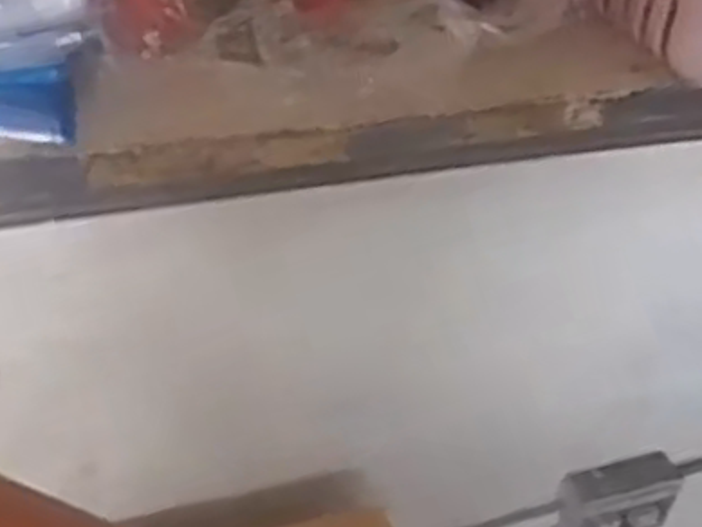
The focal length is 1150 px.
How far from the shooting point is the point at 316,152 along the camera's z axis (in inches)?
16.26

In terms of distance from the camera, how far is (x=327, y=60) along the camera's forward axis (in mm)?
387

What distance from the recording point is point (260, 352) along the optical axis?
92.0 centimetres

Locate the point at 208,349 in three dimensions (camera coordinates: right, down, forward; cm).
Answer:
(-11.2, 6.6, 89.9)

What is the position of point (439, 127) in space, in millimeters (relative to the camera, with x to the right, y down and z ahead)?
(32, -51, 430)

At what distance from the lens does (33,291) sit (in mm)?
798

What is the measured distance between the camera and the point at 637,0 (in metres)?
0.469

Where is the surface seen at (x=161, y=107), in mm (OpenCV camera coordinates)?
(-63, -52, 375)

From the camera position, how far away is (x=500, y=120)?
44.4 cm

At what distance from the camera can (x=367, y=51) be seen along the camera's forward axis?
392 mm

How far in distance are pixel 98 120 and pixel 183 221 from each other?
1.477ft

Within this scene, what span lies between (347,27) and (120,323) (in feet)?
1.684

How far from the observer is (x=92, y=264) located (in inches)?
31.80

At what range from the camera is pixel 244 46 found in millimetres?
385
